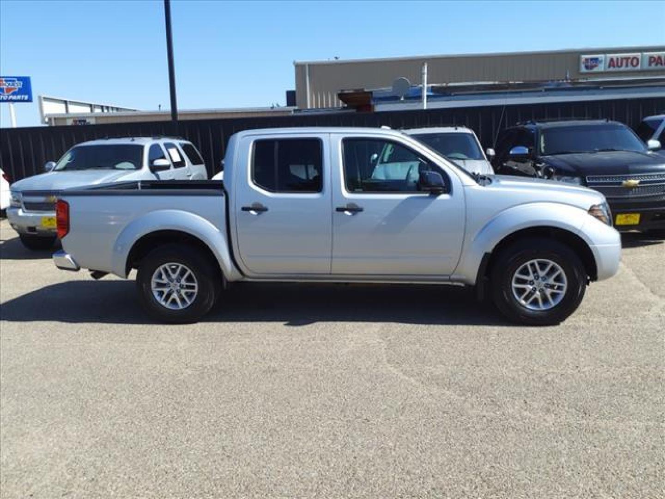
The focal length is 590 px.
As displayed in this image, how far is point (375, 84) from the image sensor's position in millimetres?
31266

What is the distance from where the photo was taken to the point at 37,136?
595 inches

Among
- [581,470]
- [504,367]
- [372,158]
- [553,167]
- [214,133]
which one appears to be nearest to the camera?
[581,470]

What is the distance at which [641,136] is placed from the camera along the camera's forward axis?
39.9 feet

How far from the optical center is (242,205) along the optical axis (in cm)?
565

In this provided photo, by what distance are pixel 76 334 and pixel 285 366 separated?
7.74ft

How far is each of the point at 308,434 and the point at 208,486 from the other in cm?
73

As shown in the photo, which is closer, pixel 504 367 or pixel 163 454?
pixel 163 454

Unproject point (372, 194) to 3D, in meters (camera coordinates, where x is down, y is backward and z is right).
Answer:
(-0.52, -5.52, 0.38)

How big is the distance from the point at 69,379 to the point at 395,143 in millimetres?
3490

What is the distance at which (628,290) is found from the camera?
6617mm

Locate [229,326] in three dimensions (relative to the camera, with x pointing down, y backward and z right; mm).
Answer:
(758, -5777, -1012)

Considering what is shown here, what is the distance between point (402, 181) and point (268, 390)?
2389mm

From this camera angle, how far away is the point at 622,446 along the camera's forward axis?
335 cm

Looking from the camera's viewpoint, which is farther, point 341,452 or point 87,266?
point 87,266

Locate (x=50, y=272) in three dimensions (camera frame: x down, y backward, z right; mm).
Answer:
(341, -8609, -4118)

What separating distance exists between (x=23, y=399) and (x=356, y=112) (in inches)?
458

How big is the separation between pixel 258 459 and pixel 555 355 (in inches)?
104

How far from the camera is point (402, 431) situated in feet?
11.8

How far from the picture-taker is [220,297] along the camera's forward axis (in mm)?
6625

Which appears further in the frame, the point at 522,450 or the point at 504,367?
the point at 504,367

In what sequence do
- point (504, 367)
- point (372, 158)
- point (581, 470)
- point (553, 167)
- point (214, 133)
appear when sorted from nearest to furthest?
point (581, 470) → point (504, 367) → point (372, 158) → point (553, 167) → point (214, 133)

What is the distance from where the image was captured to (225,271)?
580 centimetres
